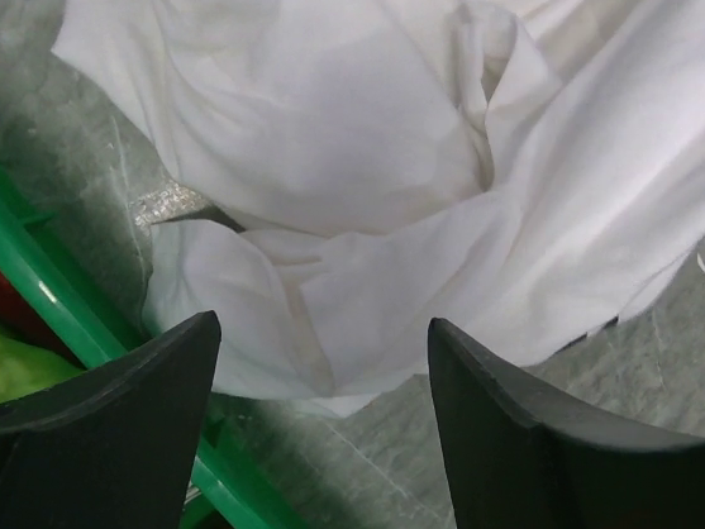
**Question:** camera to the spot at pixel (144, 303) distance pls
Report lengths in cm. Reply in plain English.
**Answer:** From the viewpoint of this photo, the spot at pixel (144, 303) is 23.4 centimetres away.

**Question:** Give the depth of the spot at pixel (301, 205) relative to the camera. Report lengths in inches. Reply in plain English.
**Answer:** From the lens, the spot at pixel (301, 205) is about 8.5 inches away.

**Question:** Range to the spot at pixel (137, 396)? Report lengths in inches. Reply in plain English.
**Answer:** Looking through the camera, the spot at pixel (137, 396) is about 3.6 inches away.

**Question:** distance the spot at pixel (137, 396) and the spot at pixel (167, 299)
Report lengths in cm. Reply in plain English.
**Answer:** In the real scene, the spot at pixel (137, 396) and the spot at pixel (167, 299) are separated by 12.9 centimetres, point to point.

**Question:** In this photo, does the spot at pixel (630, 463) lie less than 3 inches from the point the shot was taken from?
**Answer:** Yes.

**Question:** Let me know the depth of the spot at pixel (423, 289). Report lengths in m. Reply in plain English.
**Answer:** Seen from the camera, the spot at pixel (423, 289) lies at a depth of 0.202 metres.

